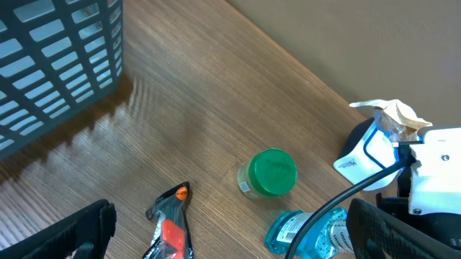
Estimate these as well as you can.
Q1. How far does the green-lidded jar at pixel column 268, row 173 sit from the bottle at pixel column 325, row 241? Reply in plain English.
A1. The vector from the bottle at pixel column 325, row 241 to the green-lidded jar at pixel column 268, row 173 has a length of 10.5 cm.

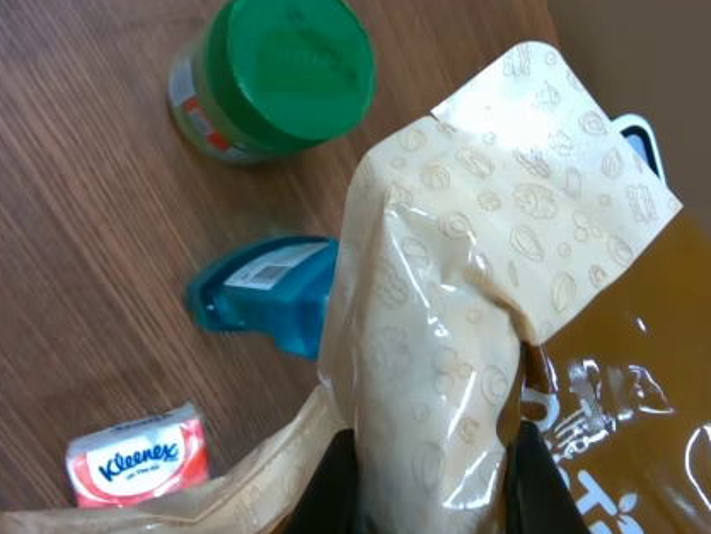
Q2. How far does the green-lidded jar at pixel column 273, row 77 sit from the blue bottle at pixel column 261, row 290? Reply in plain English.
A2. The vector from the blue bottle at pixel column 261, row 290 to the green-lidded jar at pixel column 273, row 77 has a length of 8.2 cm.

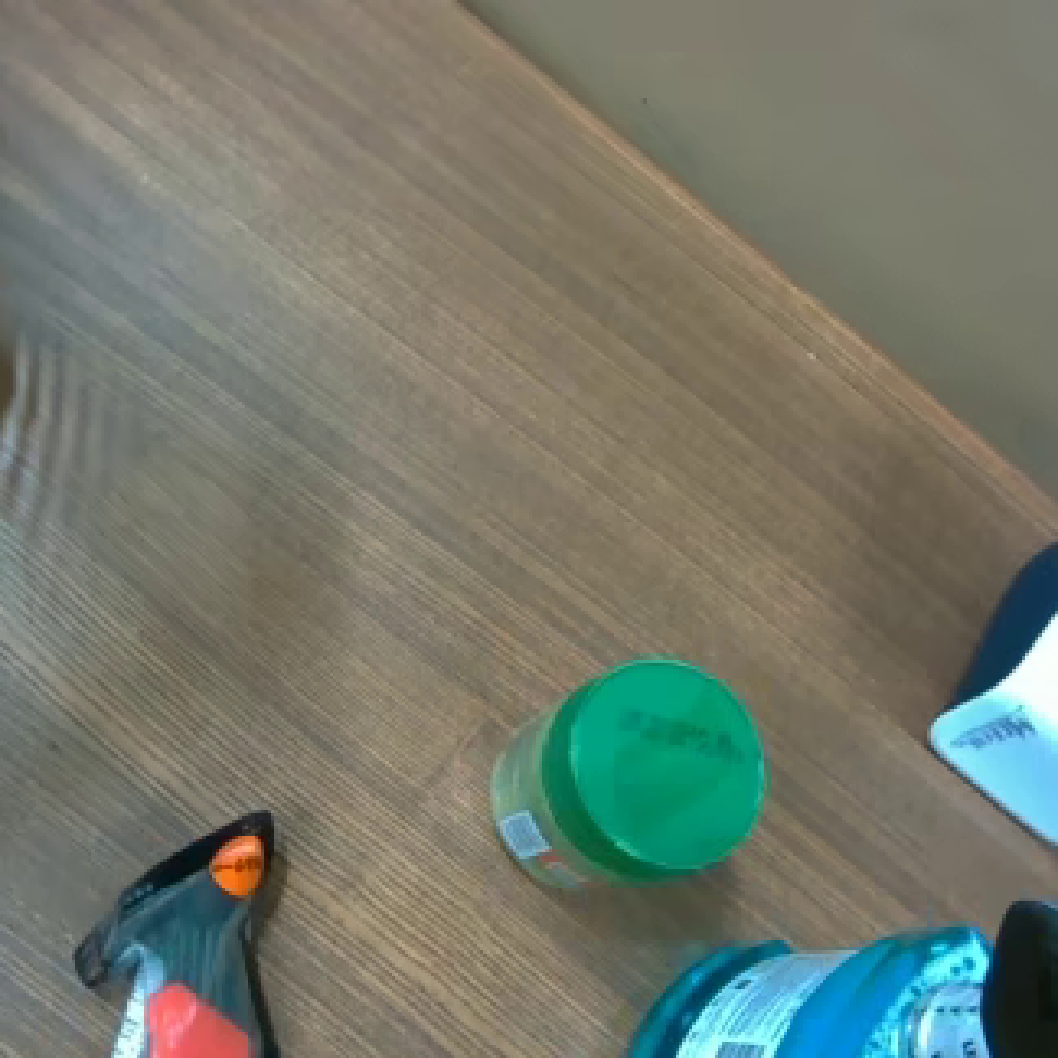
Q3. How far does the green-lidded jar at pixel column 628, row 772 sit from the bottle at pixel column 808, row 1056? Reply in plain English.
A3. The vector from the bottle at pixel column 808, row 1056 to the green-lidded jar at pixel column 628, row 772 has a length of 9.0 cm.

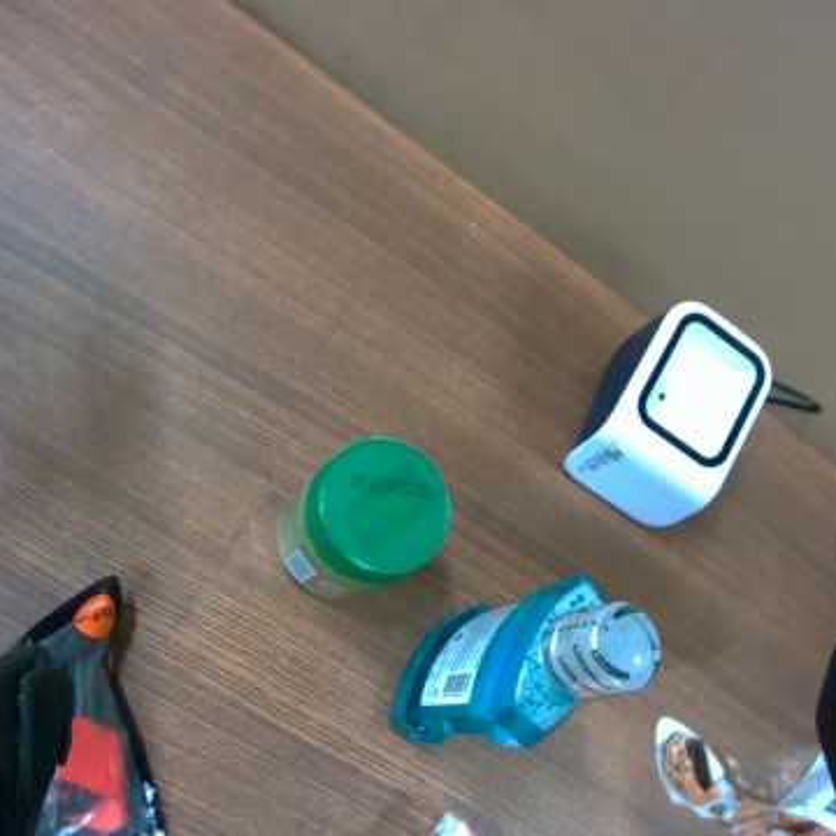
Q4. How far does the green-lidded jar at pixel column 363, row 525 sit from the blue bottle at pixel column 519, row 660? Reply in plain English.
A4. The vector from the blue bottle at pixel column 519, row 660 to the green-lidded jar at pixel column 363, row 525 has a length of 9.2 cm.

